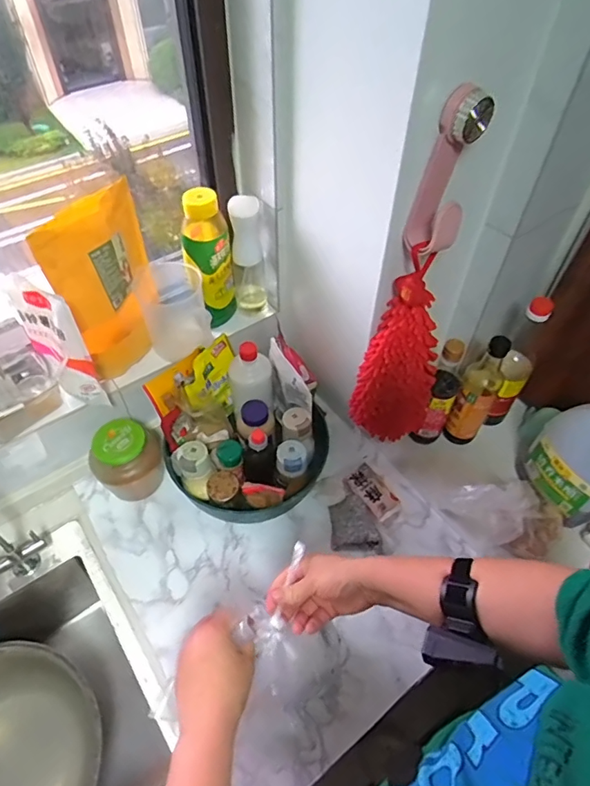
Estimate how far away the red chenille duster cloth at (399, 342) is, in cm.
76.2
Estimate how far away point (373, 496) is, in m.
0.85
